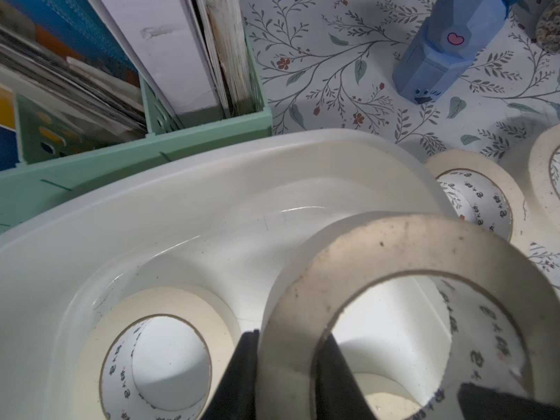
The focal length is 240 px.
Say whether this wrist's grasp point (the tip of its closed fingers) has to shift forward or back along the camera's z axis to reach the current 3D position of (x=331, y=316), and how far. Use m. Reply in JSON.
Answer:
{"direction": "back", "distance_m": 0.022}

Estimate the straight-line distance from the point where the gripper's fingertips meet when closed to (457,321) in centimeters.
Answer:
7.8

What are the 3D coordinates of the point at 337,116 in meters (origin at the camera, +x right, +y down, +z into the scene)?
(0.066, -0.099, 0.265)

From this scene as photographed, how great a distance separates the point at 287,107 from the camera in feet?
0.870

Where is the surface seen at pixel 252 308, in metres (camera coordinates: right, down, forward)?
(-0.025, 0.086, 0.219)

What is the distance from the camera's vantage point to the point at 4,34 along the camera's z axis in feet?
0.376

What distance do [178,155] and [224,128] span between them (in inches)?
1.69

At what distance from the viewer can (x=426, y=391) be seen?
0.678 feet

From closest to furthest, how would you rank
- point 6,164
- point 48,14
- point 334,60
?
1. point 48,14
2. point 6,164
3. point 334,60

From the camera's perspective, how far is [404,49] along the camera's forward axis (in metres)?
0.285

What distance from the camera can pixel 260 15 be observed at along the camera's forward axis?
291 mm

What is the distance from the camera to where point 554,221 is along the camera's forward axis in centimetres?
20.7

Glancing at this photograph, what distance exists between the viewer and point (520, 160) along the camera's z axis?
230 mm

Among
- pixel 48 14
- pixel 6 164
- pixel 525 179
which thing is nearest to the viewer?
pixel 48 14

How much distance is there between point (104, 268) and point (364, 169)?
0.242 metres

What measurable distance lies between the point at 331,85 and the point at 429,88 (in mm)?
103

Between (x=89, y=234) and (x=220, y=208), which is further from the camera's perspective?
(x=220, y=208)

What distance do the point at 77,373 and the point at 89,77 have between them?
194 mm

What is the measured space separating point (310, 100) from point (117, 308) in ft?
0.855

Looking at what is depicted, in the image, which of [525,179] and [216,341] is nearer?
[216,341]

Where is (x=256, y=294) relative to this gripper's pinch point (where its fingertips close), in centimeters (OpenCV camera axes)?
(-2.3, 2.4, 12.6)

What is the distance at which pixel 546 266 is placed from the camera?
23.2 centimetres

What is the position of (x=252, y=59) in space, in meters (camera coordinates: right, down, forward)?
(-0.020, -0.103, 0.172)

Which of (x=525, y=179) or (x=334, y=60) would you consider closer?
(x=525, y=179)

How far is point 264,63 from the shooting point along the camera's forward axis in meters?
0.277

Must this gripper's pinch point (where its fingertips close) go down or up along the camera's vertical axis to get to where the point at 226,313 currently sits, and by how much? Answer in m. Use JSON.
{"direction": "down", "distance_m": 0.032}

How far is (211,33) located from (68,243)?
0.163 metres
